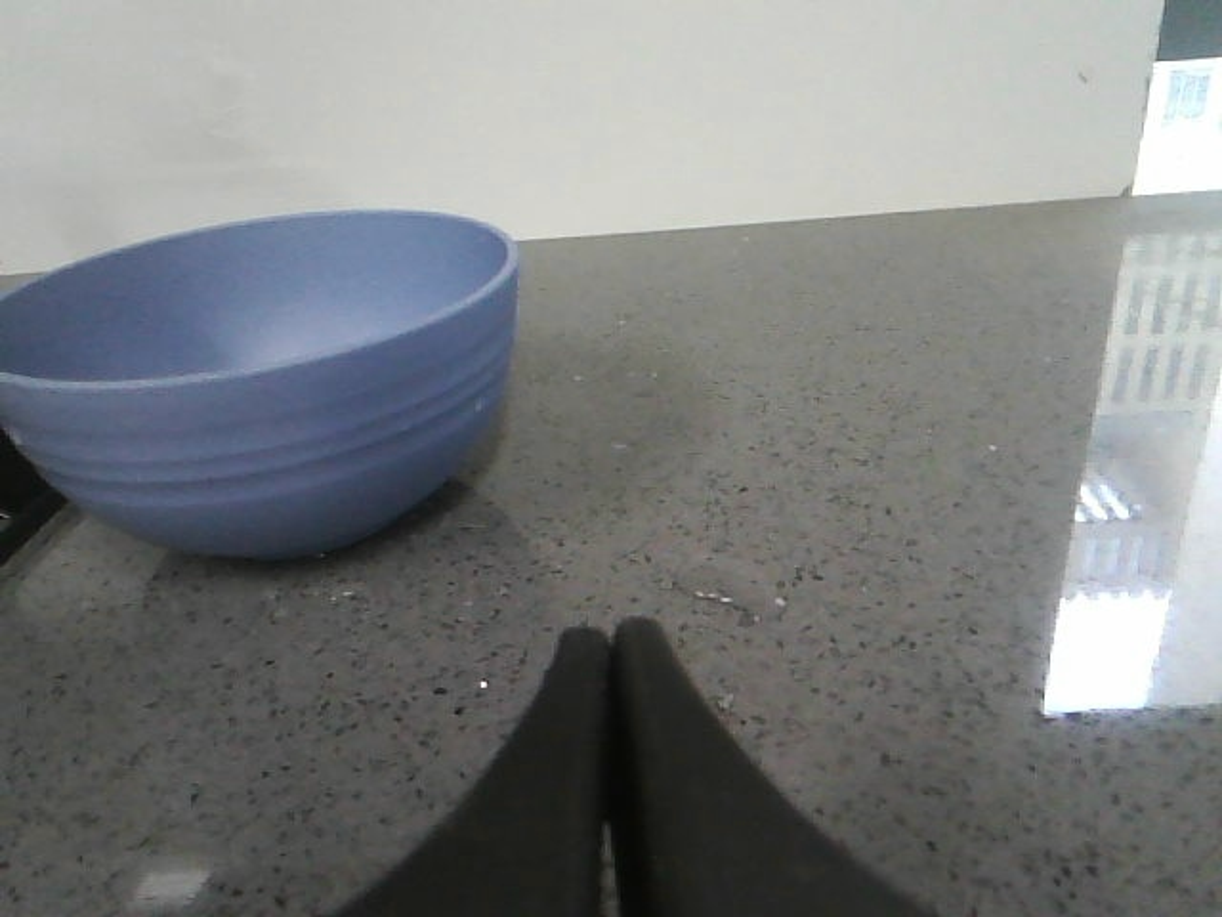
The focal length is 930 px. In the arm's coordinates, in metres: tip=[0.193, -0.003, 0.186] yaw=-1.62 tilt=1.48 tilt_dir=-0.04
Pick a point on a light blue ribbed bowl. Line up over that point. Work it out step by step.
Light blue ribbed bowl: pixel (258, 373)
Going straight down, the gripper lands: below the image
Offset right in the image ≈ -0.077 m
Offset up in the image ≈ 0.098 m
Image right, in the arm's axes = (cos(yaw), sin(yaw)) = (cos(-1.62), sin(-1.62)) = (-0.049, -0.999)
Image up, in the arm's axes = (-sin(yaw), cos(yaw)) = (0.999, -0.049)
Move = offset right × image right + offset up × image up = -0.077 × (-0.049, -0.999) + 0.098 × (0.999, -0.049) = (0.102, 0.072) m
New position = tip + move = (0.193, -0.003) + (0.102, 0.072) = (0.295, 0.069) m
Length of the move = √(0.102² + 0.072²) = 0.125 m
Lined up already (within 0.02 m)? 0.125 ≥ 0.02, so no
